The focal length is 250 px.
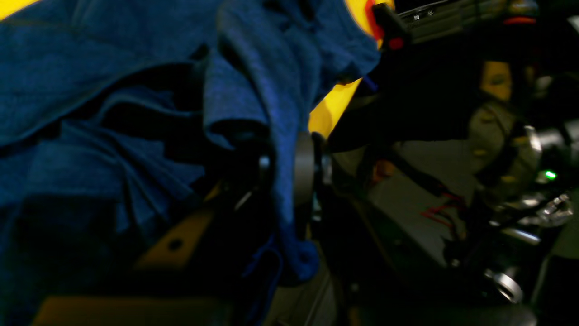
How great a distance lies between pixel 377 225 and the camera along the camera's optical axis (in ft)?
0.23

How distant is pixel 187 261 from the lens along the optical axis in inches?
2.31

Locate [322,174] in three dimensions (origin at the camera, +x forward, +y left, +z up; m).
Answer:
(0.093, -0.011, -0.004)

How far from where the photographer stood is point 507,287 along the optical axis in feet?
0.63

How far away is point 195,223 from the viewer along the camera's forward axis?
70 millimetres

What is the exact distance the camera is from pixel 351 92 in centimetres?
33.4

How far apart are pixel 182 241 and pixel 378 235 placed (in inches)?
2.04

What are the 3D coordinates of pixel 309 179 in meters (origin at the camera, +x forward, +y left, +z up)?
(0.096, -0.006, -0.005)

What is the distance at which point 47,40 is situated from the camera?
9.5 centimetres

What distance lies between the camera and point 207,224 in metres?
0.07

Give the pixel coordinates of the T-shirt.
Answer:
(113, 59)

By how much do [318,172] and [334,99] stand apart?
23.0cm

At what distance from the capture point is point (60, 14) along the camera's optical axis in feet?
0.35
